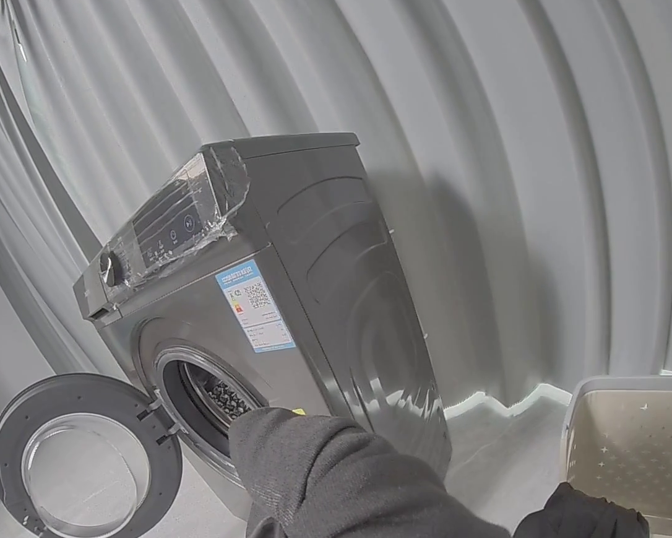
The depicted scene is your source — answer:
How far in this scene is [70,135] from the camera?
1.21 meters

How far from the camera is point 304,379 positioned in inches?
14.75

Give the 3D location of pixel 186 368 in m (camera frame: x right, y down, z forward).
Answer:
(-0.341, 0.216, 0.657)

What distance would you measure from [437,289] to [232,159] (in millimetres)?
695

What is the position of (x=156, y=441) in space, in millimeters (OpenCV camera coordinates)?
(-416, 387, 596)

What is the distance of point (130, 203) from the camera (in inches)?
49.09

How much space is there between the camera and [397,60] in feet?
2.36

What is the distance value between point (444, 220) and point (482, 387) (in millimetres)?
542

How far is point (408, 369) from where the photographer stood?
0.60 meters

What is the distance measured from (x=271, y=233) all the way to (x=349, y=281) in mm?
165

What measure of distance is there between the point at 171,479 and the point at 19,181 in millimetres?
2196

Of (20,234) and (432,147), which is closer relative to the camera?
(432,147)

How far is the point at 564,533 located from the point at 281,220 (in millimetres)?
498

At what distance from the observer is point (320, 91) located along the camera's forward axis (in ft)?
2.59

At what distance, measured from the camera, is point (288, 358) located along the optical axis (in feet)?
1.22

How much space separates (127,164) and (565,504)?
159.3cm

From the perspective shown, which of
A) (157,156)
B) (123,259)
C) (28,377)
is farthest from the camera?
(28,377)

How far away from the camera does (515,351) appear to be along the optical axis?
82.8 cm

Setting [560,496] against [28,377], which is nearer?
[560,496]

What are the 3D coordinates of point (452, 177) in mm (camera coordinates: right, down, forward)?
(273, -219, 757)

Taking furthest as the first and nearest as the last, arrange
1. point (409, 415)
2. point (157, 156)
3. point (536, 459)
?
point (157, 156), point (536, 459), point (409, 415)

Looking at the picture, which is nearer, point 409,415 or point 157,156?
point 409,415

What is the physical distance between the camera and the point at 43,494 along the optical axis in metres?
0.41
